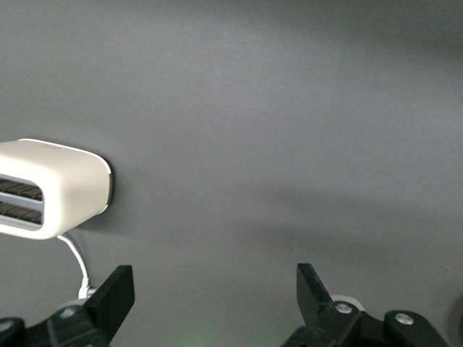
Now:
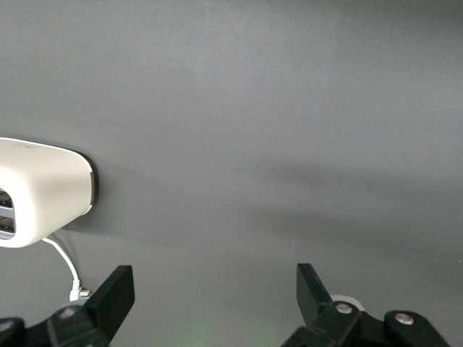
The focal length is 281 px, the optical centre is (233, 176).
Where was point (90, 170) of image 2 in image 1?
[109, 172]
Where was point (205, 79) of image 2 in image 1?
[221, 93]
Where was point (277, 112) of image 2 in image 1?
[284, 125]
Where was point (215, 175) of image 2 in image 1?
[226, 180]
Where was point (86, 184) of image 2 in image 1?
[105, 185]
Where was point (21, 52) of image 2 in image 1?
[54, 62]
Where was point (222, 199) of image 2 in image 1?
[230, 204]
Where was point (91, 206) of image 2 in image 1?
[107, 206]
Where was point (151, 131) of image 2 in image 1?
[168, 138]
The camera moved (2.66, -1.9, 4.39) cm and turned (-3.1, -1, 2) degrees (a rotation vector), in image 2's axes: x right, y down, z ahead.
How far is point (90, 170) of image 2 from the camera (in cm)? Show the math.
Match in image 1: (109, 172)
Lens distortion: small
Corrected for the turn = (109, 172) rotated by (3.1, 1, -2) degrees = (114, 161)
Parallax in x = 114 − 90 = 24 px
Pixels from centre = 114 − 233 = -119 px
Depth = (focal length × move right − pixels from centre × move ahead) ÷ parallax = (281 × 2.66 − (-119) × 4.39) ÷ 24 = (747.46 − (-522.41)) ÷ 24 = 1269.87 ÷ 24 = 52.9 cm
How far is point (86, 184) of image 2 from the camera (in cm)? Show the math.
Match in image 1: (105, 185)
Lens distortion: small
Corrected for the turn = (105, 185) rotated by (3.1, 1, -2) degrees = (111, 174)
Parallax in x = 111 − 86 = 25 px
Pixels from centre = 111 − 233 = -122 px
Depth = (focal length × move right − pixels from centre × move ahead) ÷ parallax = (281 × 2.66 − (-122) × 4.39) ÷ 25 = (747.46 − (-535.58)) ÷ 25 = 1283.04 ÷ 25 = 51.3 cm
